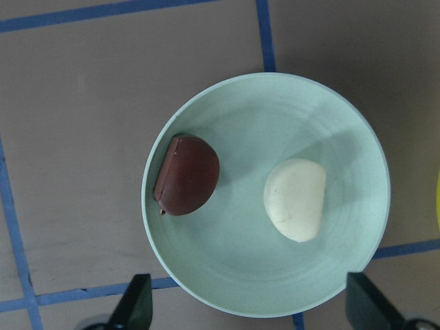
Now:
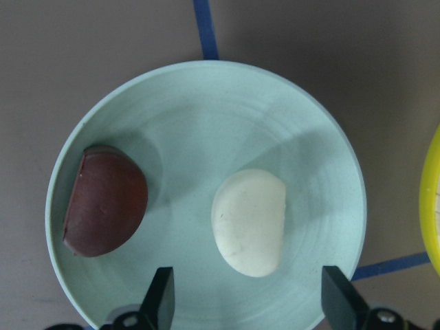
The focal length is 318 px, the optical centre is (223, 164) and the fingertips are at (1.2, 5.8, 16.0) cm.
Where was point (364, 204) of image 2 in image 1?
[388, 192]
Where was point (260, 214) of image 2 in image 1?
[306, 191]
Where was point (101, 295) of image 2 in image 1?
[174, 252]
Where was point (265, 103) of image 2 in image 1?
[311, 107]
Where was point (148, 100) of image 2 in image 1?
[221, 101]
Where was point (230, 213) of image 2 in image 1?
[282, 188]
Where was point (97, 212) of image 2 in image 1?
[185, 181]
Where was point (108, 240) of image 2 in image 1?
[190, 203]
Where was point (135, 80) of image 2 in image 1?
[215, 86]
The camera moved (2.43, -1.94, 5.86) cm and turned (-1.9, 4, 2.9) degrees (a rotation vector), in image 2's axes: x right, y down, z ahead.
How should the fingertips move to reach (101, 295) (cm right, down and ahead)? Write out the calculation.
Same point in image 1: (174, 252)
Lens distortion: small
With the camera's turn undone = (174, 252) rotated by (1.9, -4, -2.9) degrees = (156, 245)
Shift in x = 156 - 101 = 55 px
Pixels from centre = 156 - 223 = -67 px
Depth = (focal length * move right - pixels from centre * move ahead) / shift = (318 * 2.43 - (-67) * 5.86) / 55 = (772.74 - (-392.62)) / 55 = 1165.36 / 55 = 21.2 cm
Right of the camera = (x - centre x) * depth / focal length = (101 - 223) * 21.2 / 318 = -8.1 cm
Down from the camera = (y - centre y) * depth / focal length = (295 - 164) * 21.2 / 318 = 8.7 cm
From the fingertips = (right, down, depth) - fingertips = (-8.1, 8.7, 21.2) - (1.2, 5.8, 16.0) = (-9.3, 2.9, 5.2) cm
Would closing now pinch that exact spot? no
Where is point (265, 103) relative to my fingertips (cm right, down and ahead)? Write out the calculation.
Same point in image 1: (311, 107)
Lens distortion: small
With the camera's turn undone = (311, 107) rotated by (1.9, -4, -2.9) degrees = (285, 93)
Shift in x = 285 - 265 = 20 px
Pixels from centre = 285 - 223 = 62 px
Depth = (focal length * move right - pixels from centre * move ahead) / shift = (318 * 2.43 - 62 * 5.86) / 20 = (772.74 - 363.32) / 20 = 409.42 / 20 = 20.5 cm
Right of the camera = (x - centre x) * depth / focal length = (265 - 223) * 20.5 / 318 = 2.7 cm
Down from the camera = (y - centre y) * depth / focal length = (103 - 164) * 20.5 / 318 = -3.9 cm
From the fingertips = (right, down, depth) - fingertips = (2.7, -3.9, 20.5) - (1.2, 5.8, 16.0) = (1.5, -9.7, 4.5) cm
Would closing now pinch that exact spot? no
